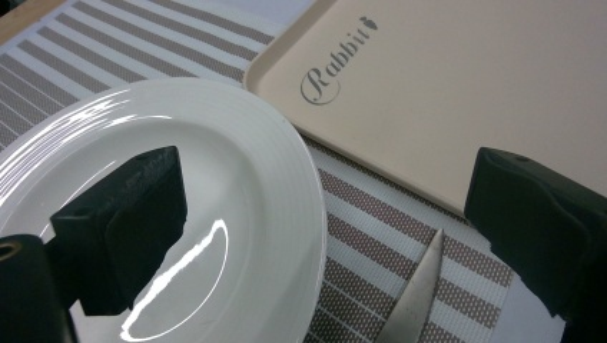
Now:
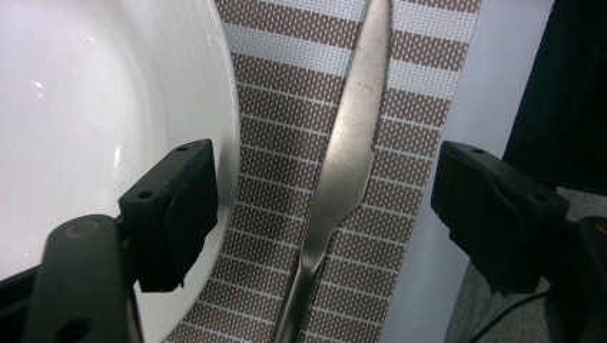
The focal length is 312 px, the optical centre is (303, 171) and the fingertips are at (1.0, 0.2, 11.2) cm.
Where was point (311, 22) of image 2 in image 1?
[379, 249]
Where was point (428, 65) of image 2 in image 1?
[466, 314]
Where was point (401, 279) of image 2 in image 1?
out of view
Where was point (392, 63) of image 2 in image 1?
[436, 302]
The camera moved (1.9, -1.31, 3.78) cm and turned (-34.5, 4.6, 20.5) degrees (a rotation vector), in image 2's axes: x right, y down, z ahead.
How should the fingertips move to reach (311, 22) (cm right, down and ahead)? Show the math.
In image 1: (379, 249)
Lens distortion: small
With the camera's turn undone = (379, 249) rotated by (34.5, -4.6, -20.5) degrees = (344, 30)
Shift in x = 344 - 311 = 33 px
Pixels from centre = 344 - 303 = 41 px
Depth = (focal length * move right - pixels from centre * move ahead) / shift = (312 * 1.9 - 41 * 3.78) / 33 = (592.8 - 154.98) / 33 = 437.82 / 33 = 13.3 cm
Right of the camera = (x - centre x) * depth / focal length = (311 - 303) * 13.3 / 312 = 0.3 cm
Down from the camera = (y - centre y) * depth / focal length = (22 - 171) * 13.3 / 312 = -6.4 cm
From the fingertips = (right, down, depth) - fingertips = (0.3, -6.4, 13.3) - (1.0, 0.2, 11.2) = (-0.7, -6.6, 2.1) cm
If I closed now, would that point be between the fingertips? no
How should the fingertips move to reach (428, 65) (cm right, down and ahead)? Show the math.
In image 1: (466, 314)
Lens distortion: small
With the camera's turn undone = (466, 314) rotated by (34.5, -4.6, -20.5) degrees = (435, 62)
Shift in x = 435 - 428 = 7 px, too small to triangulate
Estimated depth ≈ 12.5 cm
Right of the camera = (x - centre x) * depth / focal length = (428 - 303) * 12.5 / 312 = 5.0 cm
Down from the camera = (y - centre y) * depth / focal length = (65 - 171) * 12.5 / 312 = -4.2 cm
From the fingertips = (right, down, depth) - fingertips = (5.0, -4.2, 12.5) - (1.0, 0.2, 11.2) = (4.0, -4.4, 1.3) cm
If I closed now, would that point be between the fingertips? no
